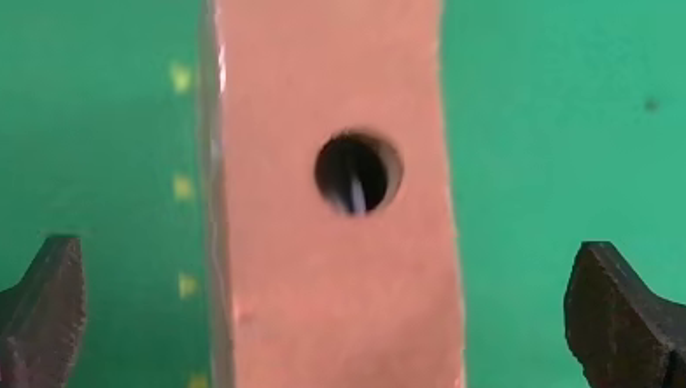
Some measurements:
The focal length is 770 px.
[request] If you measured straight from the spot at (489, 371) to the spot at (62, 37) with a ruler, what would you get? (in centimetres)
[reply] About 29.6 cm.
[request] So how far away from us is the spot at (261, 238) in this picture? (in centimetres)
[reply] About 15.9 cm.
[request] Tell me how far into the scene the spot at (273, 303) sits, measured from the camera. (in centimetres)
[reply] About 15.8 cm.
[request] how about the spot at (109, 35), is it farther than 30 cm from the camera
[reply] Yep.
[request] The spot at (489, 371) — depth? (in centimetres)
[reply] About 41.3 cm.
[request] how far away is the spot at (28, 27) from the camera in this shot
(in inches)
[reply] About 16.2 in.
